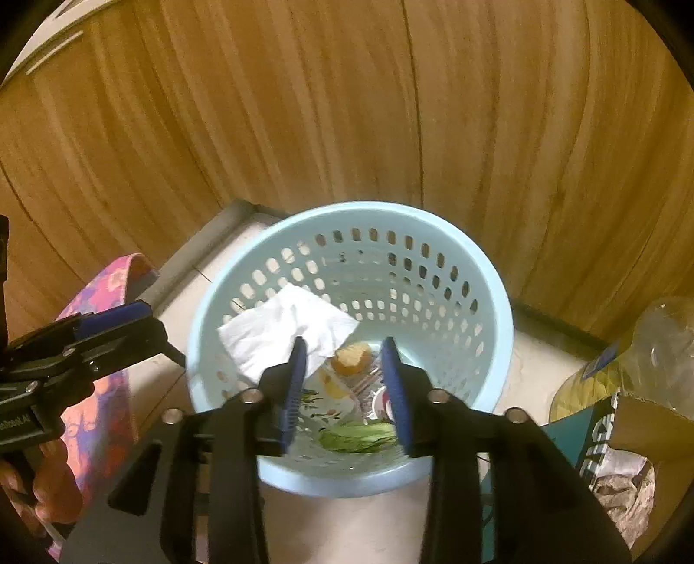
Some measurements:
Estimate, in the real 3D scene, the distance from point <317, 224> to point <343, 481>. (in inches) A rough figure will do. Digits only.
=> 10
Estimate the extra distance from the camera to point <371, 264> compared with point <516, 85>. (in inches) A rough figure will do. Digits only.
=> 7
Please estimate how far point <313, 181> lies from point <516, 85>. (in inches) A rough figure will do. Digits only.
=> 14
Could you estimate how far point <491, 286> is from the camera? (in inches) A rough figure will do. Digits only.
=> 7
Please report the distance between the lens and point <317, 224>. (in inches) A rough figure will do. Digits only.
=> 11
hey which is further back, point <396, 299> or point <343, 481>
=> point <396, 299>
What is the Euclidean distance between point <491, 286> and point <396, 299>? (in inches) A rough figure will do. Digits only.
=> 7
